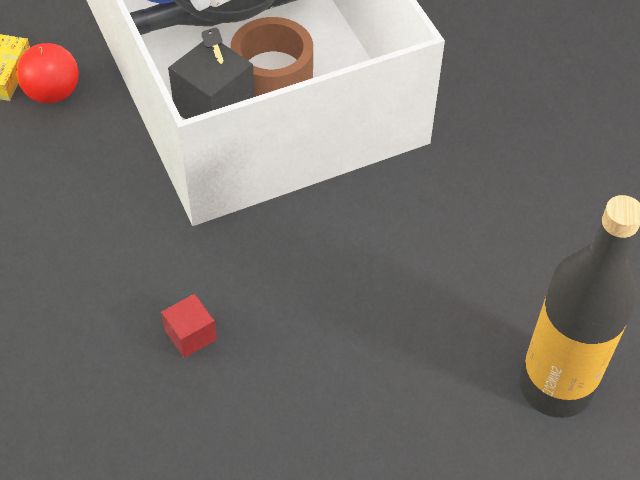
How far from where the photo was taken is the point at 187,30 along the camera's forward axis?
56.24 inches

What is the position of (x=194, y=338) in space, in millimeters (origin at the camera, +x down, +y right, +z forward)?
(101, -128, 1144)

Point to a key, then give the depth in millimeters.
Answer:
(213,41), 1294 millimeters

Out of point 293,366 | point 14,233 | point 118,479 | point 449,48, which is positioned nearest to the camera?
point 118,479

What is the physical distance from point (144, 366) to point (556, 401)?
16.46 inches

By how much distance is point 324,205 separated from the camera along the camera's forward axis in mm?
1276

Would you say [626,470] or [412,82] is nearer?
[626,470]

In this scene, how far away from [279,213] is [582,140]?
37.5 centimetres

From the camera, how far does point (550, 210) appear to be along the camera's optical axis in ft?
4.183

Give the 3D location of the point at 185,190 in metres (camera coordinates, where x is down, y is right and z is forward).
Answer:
(-0.054, -0.146, 1.217)

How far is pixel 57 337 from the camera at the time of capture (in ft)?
3.853

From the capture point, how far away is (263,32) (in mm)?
1379

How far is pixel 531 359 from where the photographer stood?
109.1 centimetres

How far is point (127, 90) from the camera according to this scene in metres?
1.373

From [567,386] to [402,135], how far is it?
37.0 cm

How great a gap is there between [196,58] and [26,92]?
21.1 cm

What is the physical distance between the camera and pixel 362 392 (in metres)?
1.141

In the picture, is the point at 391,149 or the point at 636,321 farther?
the point at 391,149
